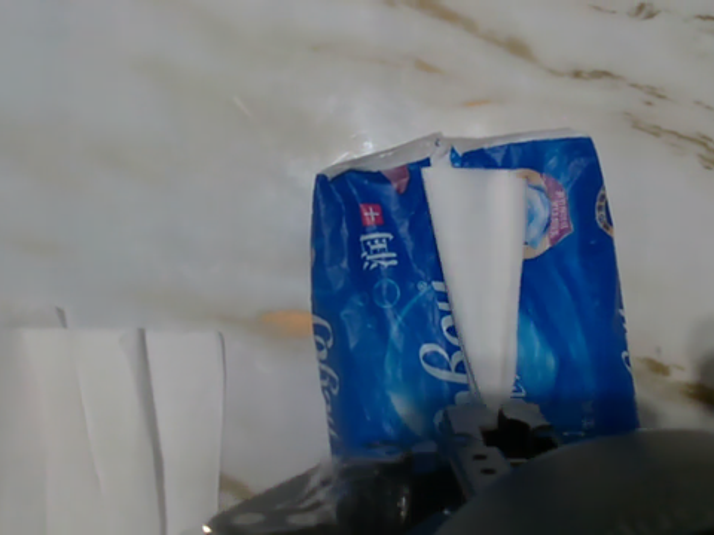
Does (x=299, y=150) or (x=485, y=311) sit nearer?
(x=485, y=311)

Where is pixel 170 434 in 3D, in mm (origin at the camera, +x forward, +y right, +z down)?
(266, -73, 66)

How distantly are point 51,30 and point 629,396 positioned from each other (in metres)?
0.264

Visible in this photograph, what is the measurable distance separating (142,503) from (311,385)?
0.079m

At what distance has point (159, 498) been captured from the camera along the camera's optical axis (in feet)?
0.867

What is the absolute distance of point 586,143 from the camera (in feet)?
0.738

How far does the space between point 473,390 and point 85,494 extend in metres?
0.158

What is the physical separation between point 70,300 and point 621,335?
0.687 feet

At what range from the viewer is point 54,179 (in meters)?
0.276

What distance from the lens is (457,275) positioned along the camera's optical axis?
218 mm

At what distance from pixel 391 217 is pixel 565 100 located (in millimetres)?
94

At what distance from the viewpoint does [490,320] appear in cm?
21.5

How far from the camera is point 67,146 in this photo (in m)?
0.277

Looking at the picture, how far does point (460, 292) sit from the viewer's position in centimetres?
21.7

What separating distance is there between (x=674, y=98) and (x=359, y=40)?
0.128 metres

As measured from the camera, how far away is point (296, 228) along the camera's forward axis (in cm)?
27.1

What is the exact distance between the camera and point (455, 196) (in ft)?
0.727

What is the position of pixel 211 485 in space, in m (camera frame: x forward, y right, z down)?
(0.265, -0.056, 0.085)

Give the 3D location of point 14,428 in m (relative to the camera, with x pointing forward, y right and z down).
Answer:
(0.268, -0.134, 0.063)

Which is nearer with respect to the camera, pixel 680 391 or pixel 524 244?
pixel 524 244
